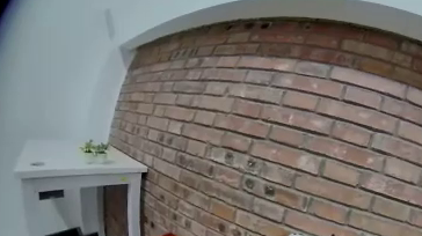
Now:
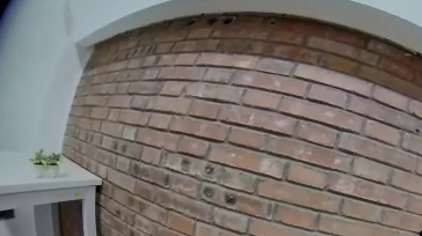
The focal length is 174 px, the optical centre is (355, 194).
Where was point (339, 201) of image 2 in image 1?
[370, 199]
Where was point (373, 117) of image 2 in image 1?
[407, 118]
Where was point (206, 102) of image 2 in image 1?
[249, 102]
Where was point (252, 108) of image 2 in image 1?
[291, 108]
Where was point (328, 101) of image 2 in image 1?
[363, 102]
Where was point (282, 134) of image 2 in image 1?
[319, 133]
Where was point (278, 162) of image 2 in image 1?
[315, 159]
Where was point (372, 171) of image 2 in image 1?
[404, 171]
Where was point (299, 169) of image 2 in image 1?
[334, 166]
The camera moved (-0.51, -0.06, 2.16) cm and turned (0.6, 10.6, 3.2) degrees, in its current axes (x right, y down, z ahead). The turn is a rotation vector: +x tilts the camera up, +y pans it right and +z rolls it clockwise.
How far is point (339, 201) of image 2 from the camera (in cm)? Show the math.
Match in image 1: (370, 199)
Lens distortion: small
Without the rotation = (370, 199) rotated by (-0.6, -10.6, -3.2) degrees = (338, 201)
Disparity in x = 338 − 339 = -1 px, too small to triangulate
Estimated depth ≈ 47.8 cm
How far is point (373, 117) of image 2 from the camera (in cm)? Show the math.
Match in image 1: (407, 118)
Lens distortion: too large to triangulate
Estimated depth ≈ 47.9 cm
